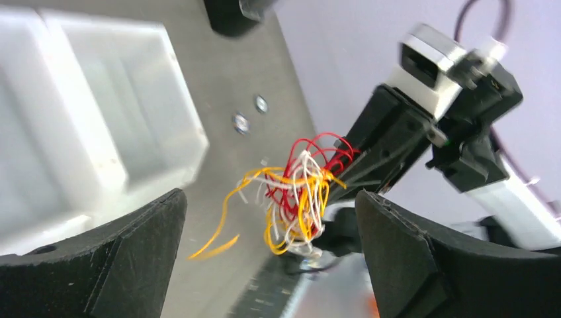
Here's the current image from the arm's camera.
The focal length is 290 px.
| closer to camera (the spot at x=411, y=18 vs the spot at x=352, y=275) | The spot at x=411, y=18. |
| farther object (the spot at x=123, y=293 | the spot at x=326, y=15) | The spot at x=326, y=15. |
| depth separation the spot at x=522, y=128 to the spot at x=434, y=184 | 130 mm. |
| the spot at x=342, y=57 z-depth | 744 mm. |
| straight-line distance the spot at x=326, y=15 to the spot at x=434, y=184 | 526 mm. |
| point-to-point distance the spot at x=522, y=128–the spot at x=411, y=18 | 352 mm. |
| estimated 3D distance, the spot at x=342, y=57 to the spot at x=123, y=293 | 756 mm. |
